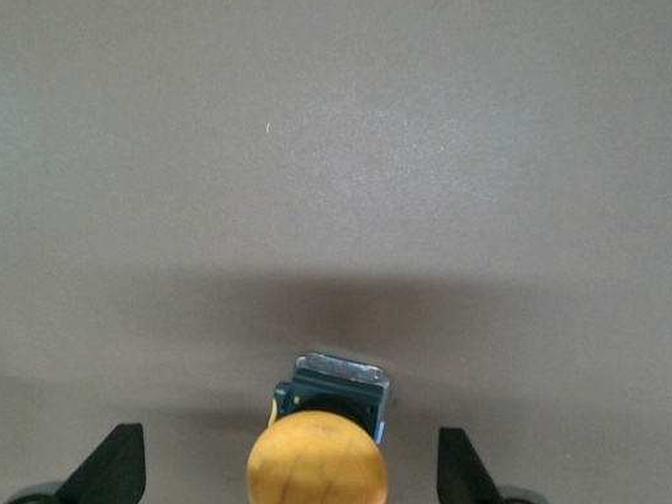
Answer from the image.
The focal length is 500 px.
Please estimate how far the spot at pixel column 35, row 468 lies from the yellow button at column 317, row 483.
=> Approx. 6.4 in.
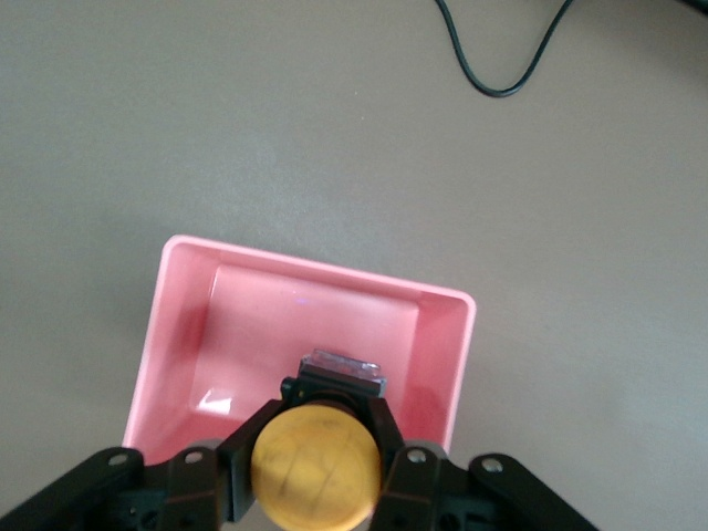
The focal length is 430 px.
Please estimate how far the pink box at column 321, row 321 lies from the yellow button at column 314, row 464.
=> Approx. 5.5 in.
